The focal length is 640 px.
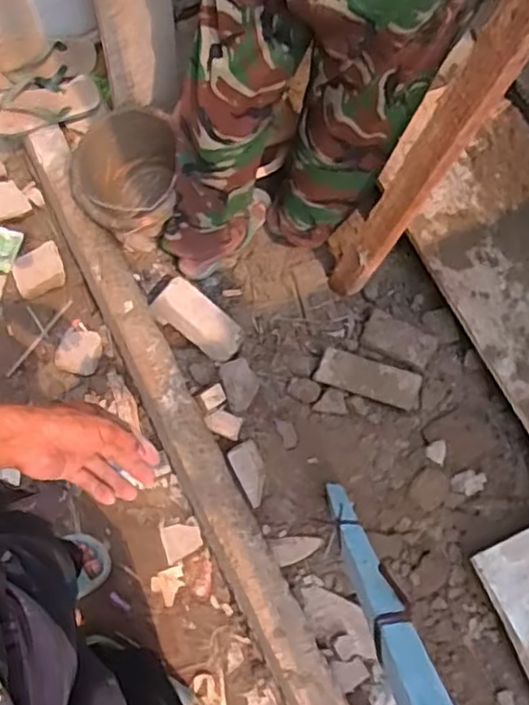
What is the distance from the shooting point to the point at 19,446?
1.744 ft

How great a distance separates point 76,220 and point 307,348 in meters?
0.582

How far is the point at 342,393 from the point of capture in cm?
141.9

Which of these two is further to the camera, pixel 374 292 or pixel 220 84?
pixel 374 292

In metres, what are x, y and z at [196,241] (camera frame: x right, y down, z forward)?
(-0.152, -0.237, 1.356)

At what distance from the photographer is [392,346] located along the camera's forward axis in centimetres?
144.5

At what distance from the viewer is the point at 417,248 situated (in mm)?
1465

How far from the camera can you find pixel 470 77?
91.6cm

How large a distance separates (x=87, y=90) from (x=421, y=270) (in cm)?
88.6

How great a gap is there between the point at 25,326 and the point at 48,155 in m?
0.440

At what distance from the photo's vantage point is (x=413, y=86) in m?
1.012

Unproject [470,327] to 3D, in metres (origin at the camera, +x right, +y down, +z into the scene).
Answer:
(0.407, -0.055, 1.432)

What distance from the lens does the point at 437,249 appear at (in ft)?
4.789

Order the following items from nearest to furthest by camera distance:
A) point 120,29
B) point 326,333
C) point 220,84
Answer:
point 220,84, point 120,29, point 326,333

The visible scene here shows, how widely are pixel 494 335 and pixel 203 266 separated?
24.42 inches

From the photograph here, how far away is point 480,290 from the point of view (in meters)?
1.461

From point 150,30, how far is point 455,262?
0.801m

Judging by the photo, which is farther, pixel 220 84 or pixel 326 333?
pixel 326 333

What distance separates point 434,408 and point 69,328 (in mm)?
851

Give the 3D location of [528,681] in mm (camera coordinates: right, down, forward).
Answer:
(464, 598, 1300)

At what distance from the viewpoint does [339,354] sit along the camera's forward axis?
1413mm

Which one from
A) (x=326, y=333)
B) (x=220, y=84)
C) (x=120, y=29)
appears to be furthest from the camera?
(x=326, y=333)
